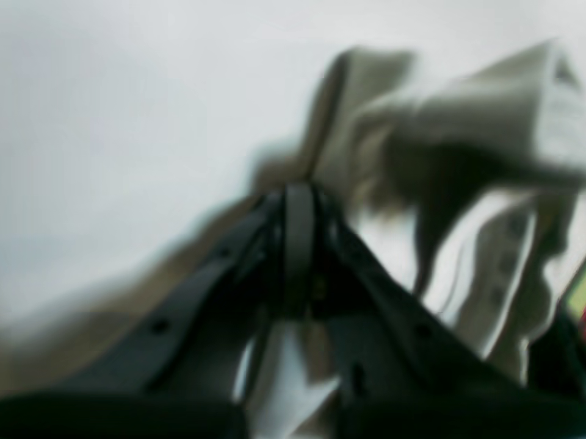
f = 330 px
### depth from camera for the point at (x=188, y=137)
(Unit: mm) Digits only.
90

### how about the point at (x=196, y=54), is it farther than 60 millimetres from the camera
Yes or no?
Yes

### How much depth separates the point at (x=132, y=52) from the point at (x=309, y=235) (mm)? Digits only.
22

